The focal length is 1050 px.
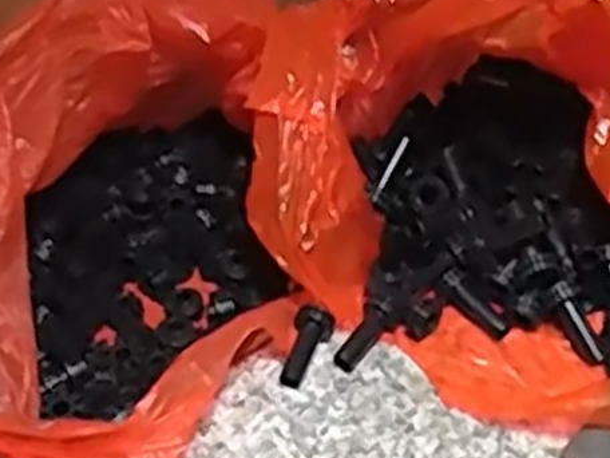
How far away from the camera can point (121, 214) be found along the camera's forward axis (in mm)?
538

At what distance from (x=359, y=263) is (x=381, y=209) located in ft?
0.118

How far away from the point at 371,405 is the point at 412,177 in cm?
12.3

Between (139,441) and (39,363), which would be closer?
(139,441)

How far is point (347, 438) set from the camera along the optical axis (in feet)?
1.459

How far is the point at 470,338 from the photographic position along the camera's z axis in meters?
0.484

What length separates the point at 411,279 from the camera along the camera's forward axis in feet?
1.636

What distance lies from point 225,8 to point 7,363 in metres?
0.192

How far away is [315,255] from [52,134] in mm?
134

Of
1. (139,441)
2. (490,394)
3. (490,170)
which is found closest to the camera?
(139,441)

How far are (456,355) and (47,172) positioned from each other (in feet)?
0.688

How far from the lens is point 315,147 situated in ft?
1.535

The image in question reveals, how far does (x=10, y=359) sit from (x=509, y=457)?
22.2 cm

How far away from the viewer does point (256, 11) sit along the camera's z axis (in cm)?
49.5

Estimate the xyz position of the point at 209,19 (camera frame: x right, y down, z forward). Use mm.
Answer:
(-45, -99, 503)

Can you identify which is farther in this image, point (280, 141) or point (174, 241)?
point (174, 241)

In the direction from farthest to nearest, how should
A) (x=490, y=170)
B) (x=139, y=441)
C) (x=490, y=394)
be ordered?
(x=490, y=170) → (x=490, y=394) → (x=139, y=441)

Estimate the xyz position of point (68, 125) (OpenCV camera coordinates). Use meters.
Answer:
(-0.111, -0.049, 0.496)

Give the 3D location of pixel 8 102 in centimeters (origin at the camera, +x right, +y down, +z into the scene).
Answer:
(-13.6, -5.8, 48.4)

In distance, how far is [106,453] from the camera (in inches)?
16.62

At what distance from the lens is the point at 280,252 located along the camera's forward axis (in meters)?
0.468

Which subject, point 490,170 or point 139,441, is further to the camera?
point 490,170

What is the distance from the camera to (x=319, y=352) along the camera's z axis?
18.66 inches
